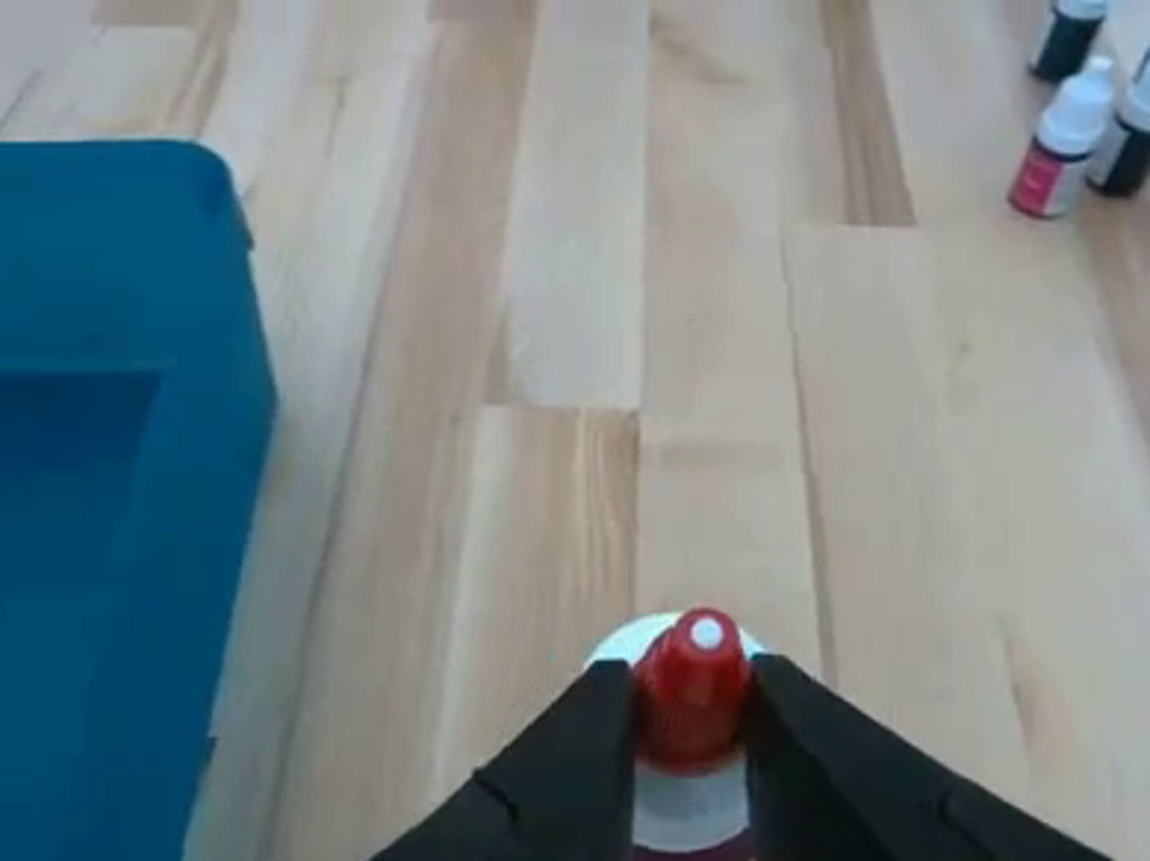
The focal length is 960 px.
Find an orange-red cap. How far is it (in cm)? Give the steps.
Pixel: (691, 673)
Edge pixels: (691, 611), (691, 771)
Size in pixels = 771 − 611 = 160 px
Physical size ≈ 1.7 cm
Distance from the camera = focal length × physical size ÷ size in pixels = 960 × 1.7 ÷ 160 = 10.2 cm
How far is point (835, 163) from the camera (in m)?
0.323
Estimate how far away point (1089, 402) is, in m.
0.267
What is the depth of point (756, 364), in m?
0.274
